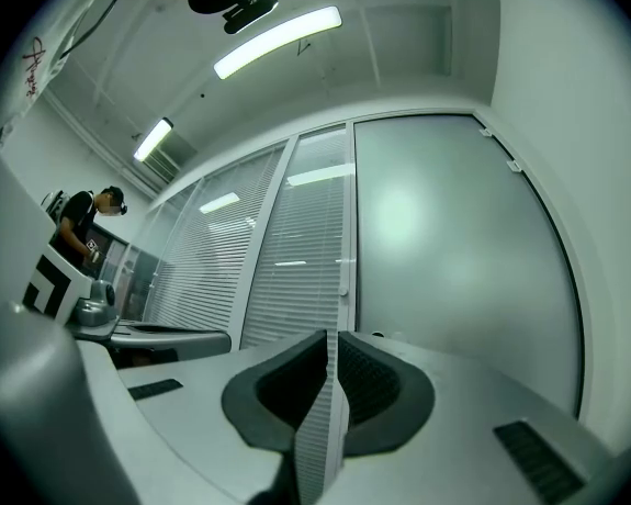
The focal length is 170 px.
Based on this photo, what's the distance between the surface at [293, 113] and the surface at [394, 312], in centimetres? 193.7
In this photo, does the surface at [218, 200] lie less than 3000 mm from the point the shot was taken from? yep
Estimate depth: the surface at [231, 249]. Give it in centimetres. 81.5
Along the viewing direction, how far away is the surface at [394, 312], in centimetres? 44.0
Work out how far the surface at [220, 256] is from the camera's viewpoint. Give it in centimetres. 83.2
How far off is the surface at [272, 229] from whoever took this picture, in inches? 29.6
